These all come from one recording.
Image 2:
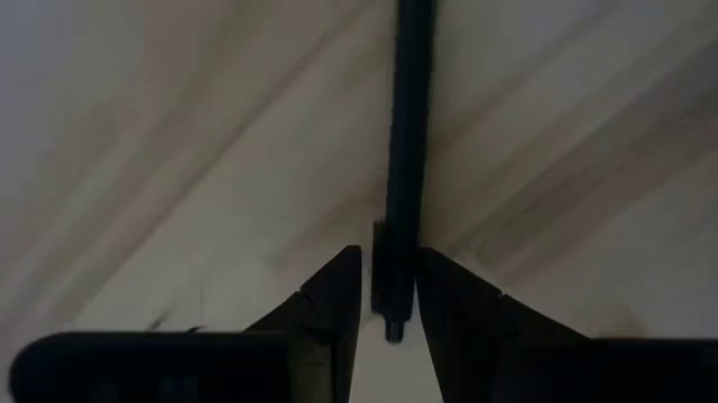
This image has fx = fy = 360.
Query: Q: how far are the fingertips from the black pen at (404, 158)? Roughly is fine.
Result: 3 centimetres
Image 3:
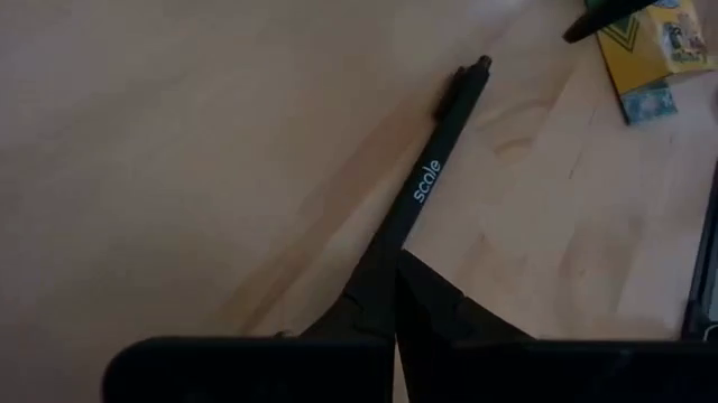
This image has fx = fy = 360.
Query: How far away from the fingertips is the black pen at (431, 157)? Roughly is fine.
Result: 5 centimetres
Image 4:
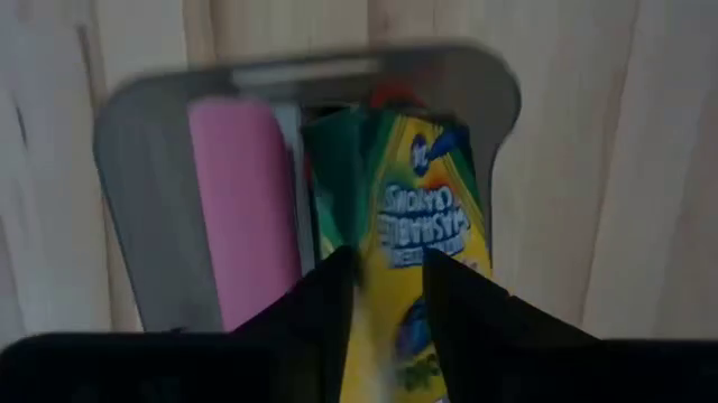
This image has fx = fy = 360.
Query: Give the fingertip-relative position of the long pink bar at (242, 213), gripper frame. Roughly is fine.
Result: 5 centimetres to the left; 1 centimetre up; 1 centimetre forward
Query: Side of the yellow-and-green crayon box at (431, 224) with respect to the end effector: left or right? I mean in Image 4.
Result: Right
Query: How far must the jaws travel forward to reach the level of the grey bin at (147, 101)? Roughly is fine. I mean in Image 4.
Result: 10 centimetres
